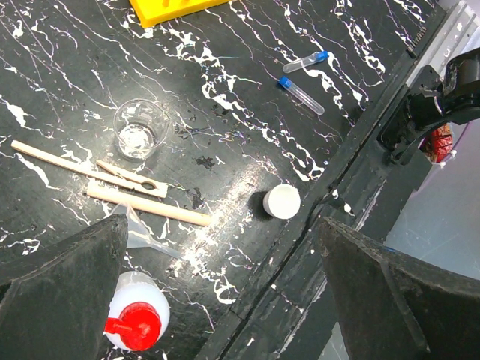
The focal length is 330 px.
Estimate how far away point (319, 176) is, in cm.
48.9
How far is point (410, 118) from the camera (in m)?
0.54
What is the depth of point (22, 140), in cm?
36.5
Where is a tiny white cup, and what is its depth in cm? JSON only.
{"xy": [282, 200], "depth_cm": 42.0}
